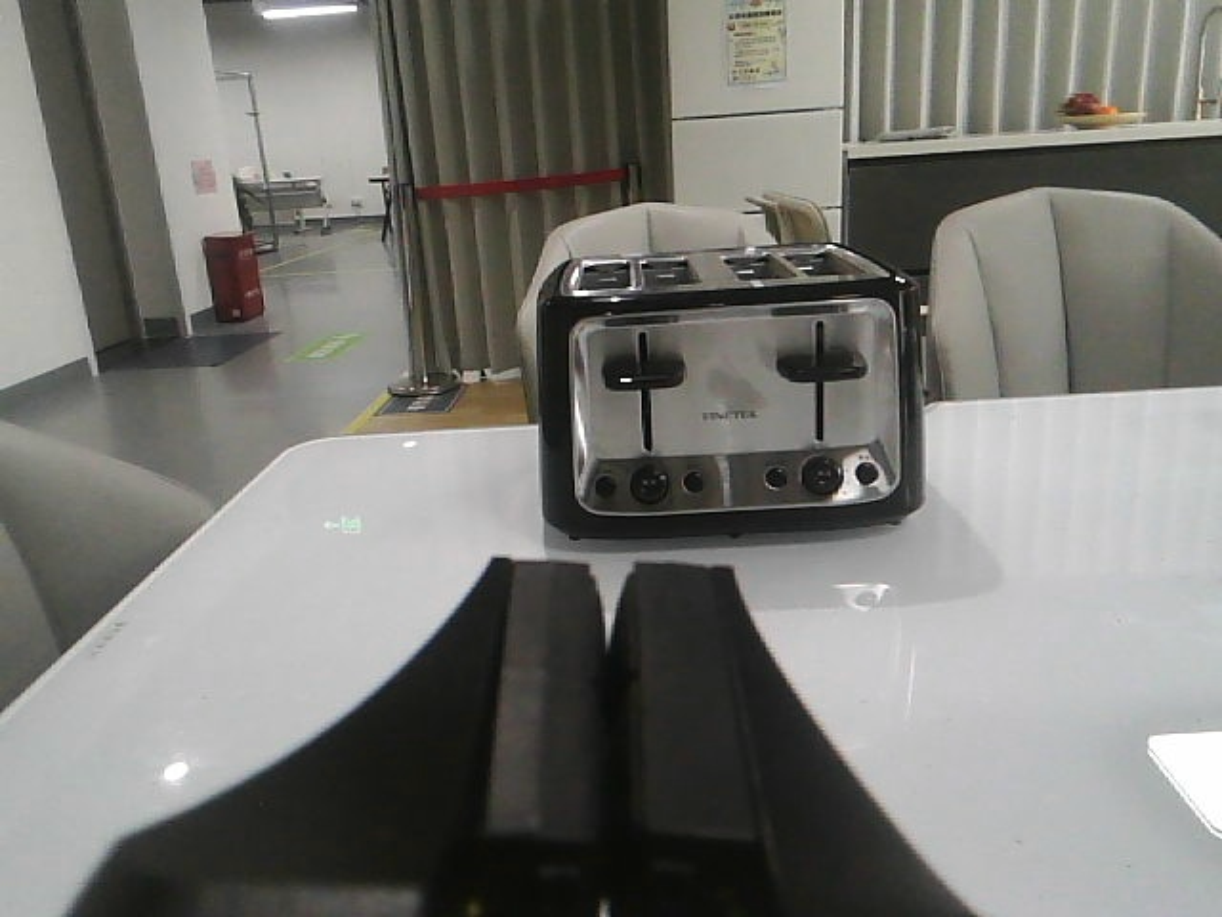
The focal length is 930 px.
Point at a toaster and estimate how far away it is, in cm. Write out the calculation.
Pixel: (732, 390)
Edges: (540, 398), (919, 383)
Size in the image = √((919 − 540)² + (398 − 383)²) = 379 px
Physical size ≈ 25.5 cm
Depth = focal length × physical size ÷ size in the image = 930 × 25.5 ÷ 379 = 62.6 cm
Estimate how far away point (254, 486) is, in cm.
83.4
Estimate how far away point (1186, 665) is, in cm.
47.3
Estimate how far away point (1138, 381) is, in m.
1.407
